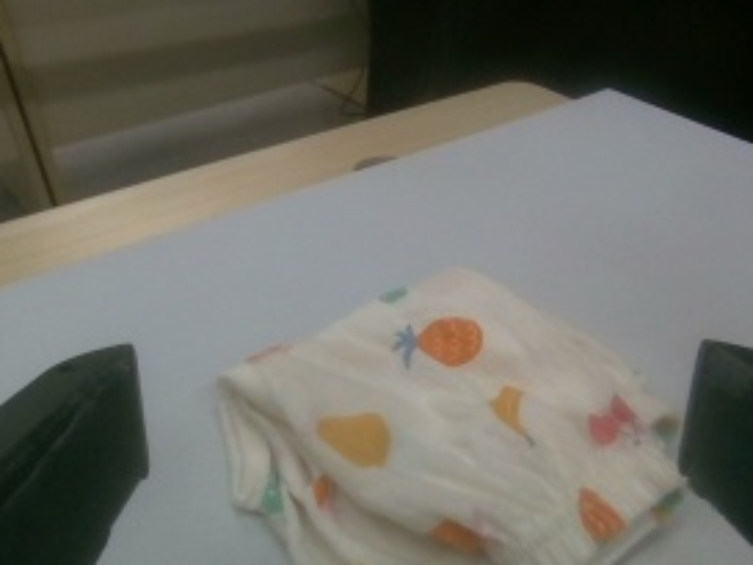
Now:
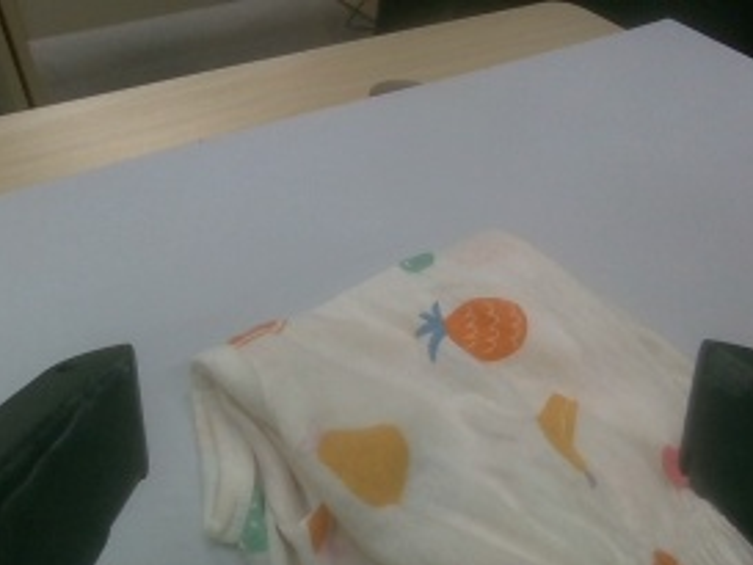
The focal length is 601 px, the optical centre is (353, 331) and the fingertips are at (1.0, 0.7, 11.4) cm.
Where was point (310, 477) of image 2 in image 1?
[312, 452]
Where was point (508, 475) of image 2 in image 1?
[467, 443]
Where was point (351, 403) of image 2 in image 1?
[343, 398]
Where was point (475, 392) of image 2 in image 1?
[441, 388]
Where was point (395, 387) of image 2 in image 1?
[377, 387]
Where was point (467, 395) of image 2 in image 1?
[434, 390]
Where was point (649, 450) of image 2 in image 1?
[578, 420]
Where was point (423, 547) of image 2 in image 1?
[399, 492]
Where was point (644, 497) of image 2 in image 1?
[573, 452]
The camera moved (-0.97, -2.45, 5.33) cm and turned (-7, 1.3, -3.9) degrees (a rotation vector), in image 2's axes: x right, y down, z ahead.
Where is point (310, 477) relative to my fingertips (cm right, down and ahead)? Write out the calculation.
In image 1: (312, 452)
Lens distortion: small
With the camera's turn undone = (312, 452) rotated by (7, -1.3, 3.9) degrees = (294, 374)
Disparity in y = 374 − 477 = -103 px
Pixels from centre = 374 − 331 = 43 px
Depth = (focal length × move down − pixels from centre × move ahead) / disparity = (601 × (-2.45) − 43 × 5.33) / (-103) = (-1472.45 − 229.19) / (-103) = -1701.64 / (-103) = 16.5 cm
Right of the camera = (x − centre x) × depth / focal length = (310 − 353) × 16.5 / 601 = -1.2 cm
Down from the camera = (y − centre y) × depth / focal length = (477 − 331) × 16.5 / 601 = 4.0 cm
Offset = (right, down, depth) − fingertips = (-1.2, 4.0, 16.5) − (1.0, 0.7, 11.4) = (-2.2, 3.3, 5.1) cm
Between the fingers? no
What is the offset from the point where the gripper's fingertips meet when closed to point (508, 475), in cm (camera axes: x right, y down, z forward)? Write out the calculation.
In image 1: (467, 443)
Lens distortion: small
With the camera's turn undone = (467, 443) rotated by (7, -1.3, 3.9) degrees = (446, 375)
Disparity in y = 375 − 475 = -100 px
Pixels from centre = 375 − 331 = 44 px
Depth = (focal length × move down − pixels from centre × move ahead) / disparity = (601 × (-2.45) − 44 × 5.33) / (-100) = (-1472.45 − 234.52) / (-100) = -1706.97 / (-100) = 17.1 cm
Right of the camera = (x − centre x) × depth / focal length = (508 − 353) × 17.1 / 601 = 4.4 cm
Down from the camera = (y − centre y) × depth / focal length = (475 − 331) × 17.1 / 601 = 4.1 cm
Offset = (right, down, depth) − fingertips = (4.4, 4.1, 17.1) − (1.0, 0.7, 11.4) = (3.4, 3.4, 5.7) cm
Between the fingers? no
